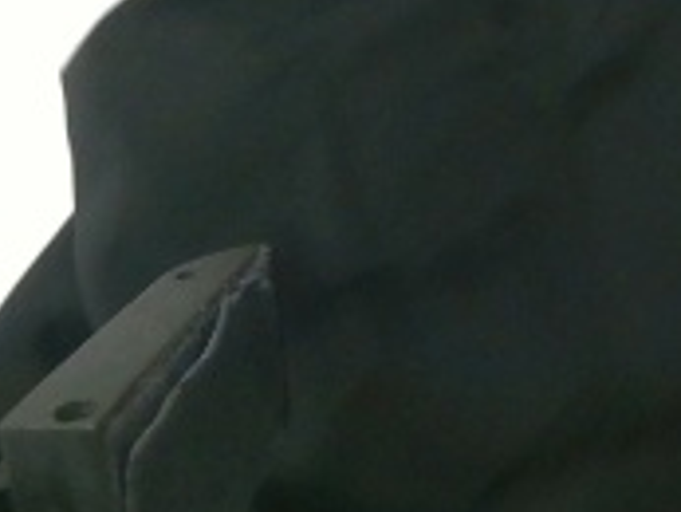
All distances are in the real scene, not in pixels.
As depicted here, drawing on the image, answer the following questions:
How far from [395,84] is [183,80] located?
0.05 meters

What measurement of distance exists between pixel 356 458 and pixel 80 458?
10.4 cm

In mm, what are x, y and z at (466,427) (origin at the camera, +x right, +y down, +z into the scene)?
(25, 33, 166)

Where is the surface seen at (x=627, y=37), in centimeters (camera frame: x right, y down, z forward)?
(6.4, -4.9, 18.1)

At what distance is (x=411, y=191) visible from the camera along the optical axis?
7.19 inches

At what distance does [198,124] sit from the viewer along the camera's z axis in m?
0.19

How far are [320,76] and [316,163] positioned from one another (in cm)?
2.1

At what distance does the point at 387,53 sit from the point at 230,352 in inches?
4.86

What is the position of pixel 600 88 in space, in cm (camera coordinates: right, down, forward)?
(5.7, -3.7, 18.1)

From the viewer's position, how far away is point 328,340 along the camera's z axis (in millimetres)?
178

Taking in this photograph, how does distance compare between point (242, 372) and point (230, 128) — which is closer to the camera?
point (242, 372)

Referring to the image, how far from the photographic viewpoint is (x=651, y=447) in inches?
6.23

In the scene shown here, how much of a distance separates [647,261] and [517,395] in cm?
4.0

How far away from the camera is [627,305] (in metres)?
0.17

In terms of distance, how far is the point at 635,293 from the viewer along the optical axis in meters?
0.17

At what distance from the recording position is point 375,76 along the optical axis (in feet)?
0.63

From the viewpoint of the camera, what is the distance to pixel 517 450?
162mm

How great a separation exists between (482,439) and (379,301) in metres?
0.04

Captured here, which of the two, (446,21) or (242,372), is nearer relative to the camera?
(242,372)

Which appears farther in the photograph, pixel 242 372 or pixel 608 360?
pixel 608 360

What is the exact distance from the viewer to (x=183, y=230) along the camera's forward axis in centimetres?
18.6
